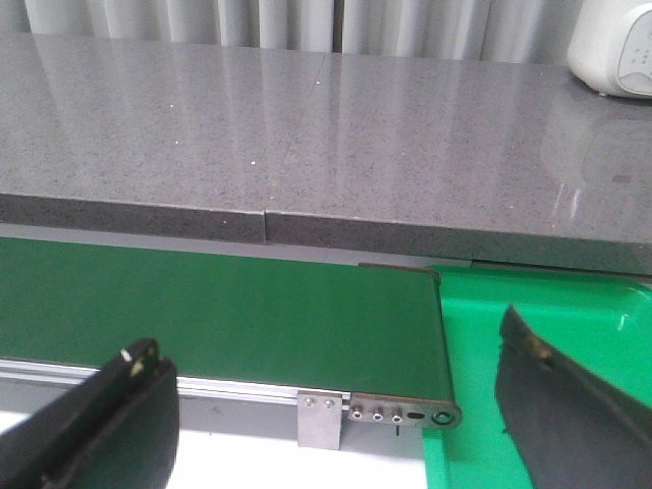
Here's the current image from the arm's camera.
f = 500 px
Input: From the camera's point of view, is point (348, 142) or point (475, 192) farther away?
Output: Point (348, 142)
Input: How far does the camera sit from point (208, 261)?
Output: 49.0 cm
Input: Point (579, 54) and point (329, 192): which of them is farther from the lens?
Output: Point (579, 54)
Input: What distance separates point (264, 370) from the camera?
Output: 38.8 cm
